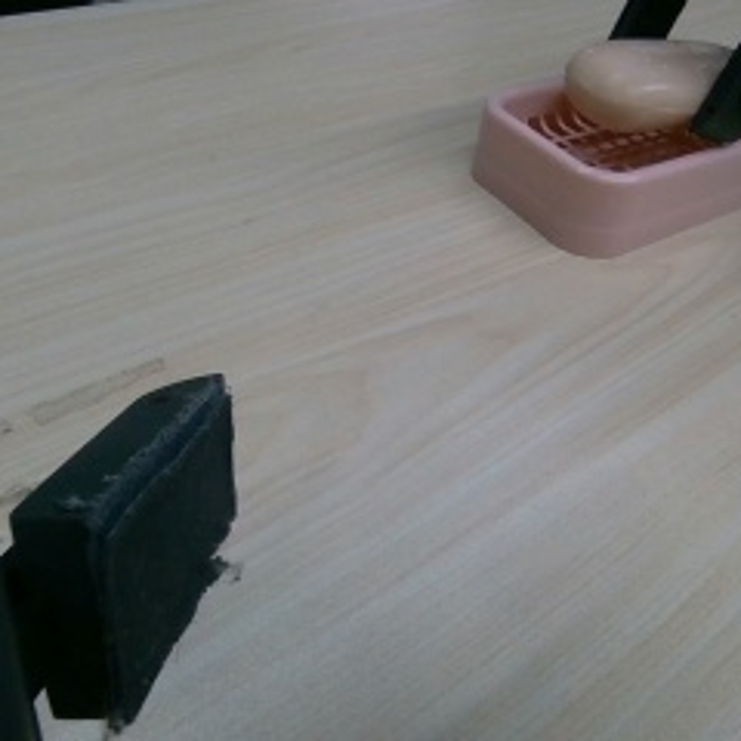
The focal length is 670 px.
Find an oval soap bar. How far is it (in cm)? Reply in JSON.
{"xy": [637, 81], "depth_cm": 26.3}
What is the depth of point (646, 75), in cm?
26.4
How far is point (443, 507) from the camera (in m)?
0.18
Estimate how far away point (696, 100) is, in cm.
26.3
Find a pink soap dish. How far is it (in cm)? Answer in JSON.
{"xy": [606, 189], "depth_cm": 25.0}
